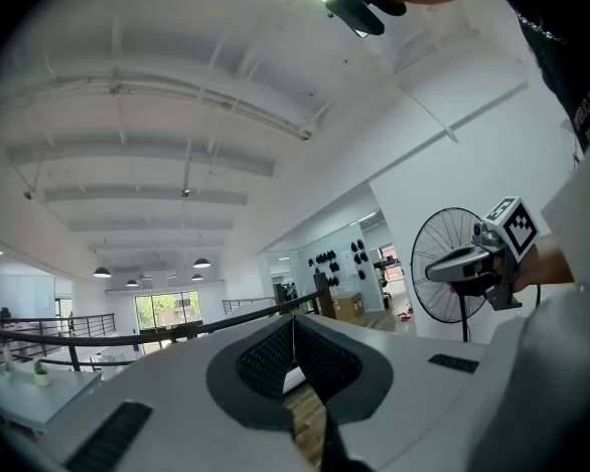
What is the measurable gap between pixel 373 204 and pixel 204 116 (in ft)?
12.077

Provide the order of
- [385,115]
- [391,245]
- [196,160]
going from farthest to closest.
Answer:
[391,245]
[196,160]
[385,115]

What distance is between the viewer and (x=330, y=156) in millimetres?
1995

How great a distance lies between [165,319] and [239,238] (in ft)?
15.851

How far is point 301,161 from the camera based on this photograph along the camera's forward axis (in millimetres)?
2456

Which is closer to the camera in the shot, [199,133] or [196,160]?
[199,133]

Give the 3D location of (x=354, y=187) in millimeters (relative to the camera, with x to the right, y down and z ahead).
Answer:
(740, -600, 1780)

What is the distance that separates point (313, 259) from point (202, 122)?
4.469 meters

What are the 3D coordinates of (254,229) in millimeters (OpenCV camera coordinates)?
(-1053, -160, 3849)

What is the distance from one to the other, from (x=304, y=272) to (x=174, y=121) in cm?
511.6

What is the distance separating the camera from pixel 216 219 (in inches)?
184.06

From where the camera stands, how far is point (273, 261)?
5.061 metres

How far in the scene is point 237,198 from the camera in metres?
3.984

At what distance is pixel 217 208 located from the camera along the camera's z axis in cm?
409.0

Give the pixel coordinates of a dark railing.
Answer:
(125, 340)

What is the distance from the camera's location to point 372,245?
6.978 m

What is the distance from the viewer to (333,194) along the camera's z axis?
1.988 meters

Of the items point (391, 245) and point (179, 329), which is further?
point (391, 245)
